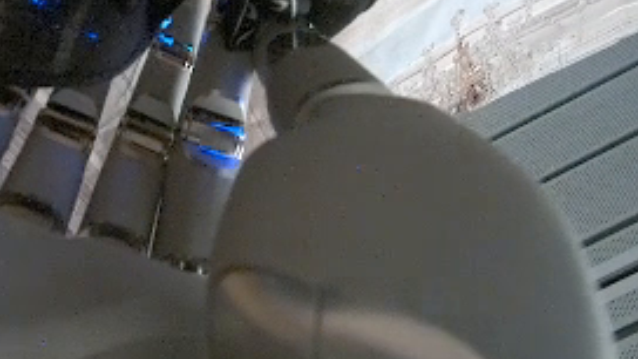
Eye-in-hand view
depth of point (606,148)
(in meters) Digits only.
1.70

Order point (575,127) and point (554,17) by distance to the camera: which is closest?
point (554,17)

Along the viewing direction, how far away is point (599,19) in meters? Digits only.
0.90

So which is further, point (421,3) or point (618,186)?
point (618,186)

